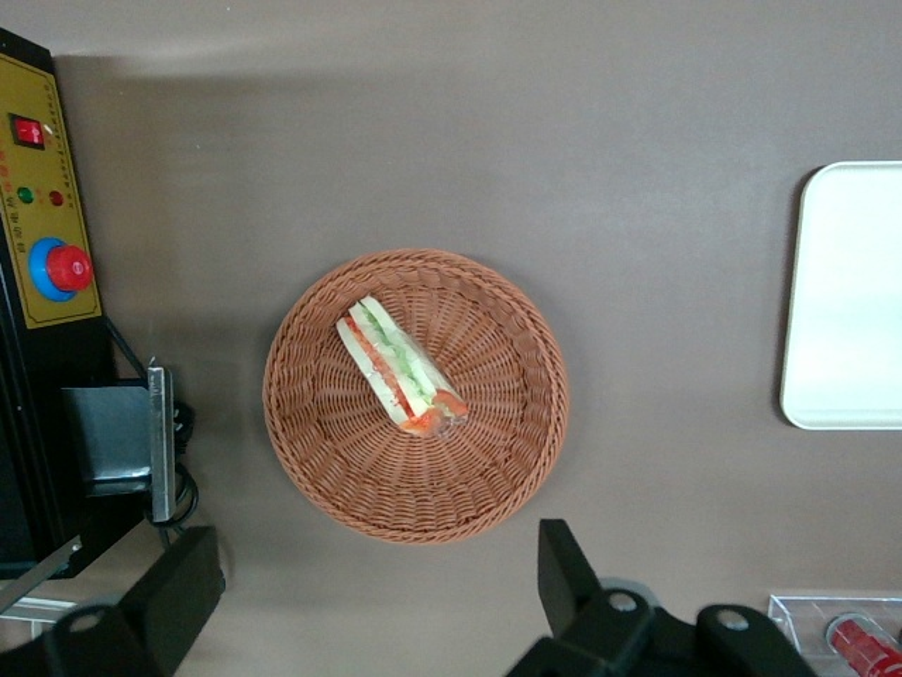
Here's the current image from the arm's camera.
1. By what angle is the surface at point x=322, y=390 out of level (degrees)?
3 degrees.
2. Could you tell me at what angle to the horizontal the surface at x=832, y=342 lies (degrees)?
1 degree.
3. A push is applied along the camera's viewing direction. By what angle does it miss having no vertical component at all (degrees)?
80 degrees.
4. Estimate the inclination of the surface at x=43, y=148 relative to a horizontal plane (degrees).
89 degrees.
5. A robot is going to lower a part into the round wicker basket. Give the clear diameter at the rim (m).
0.274m.
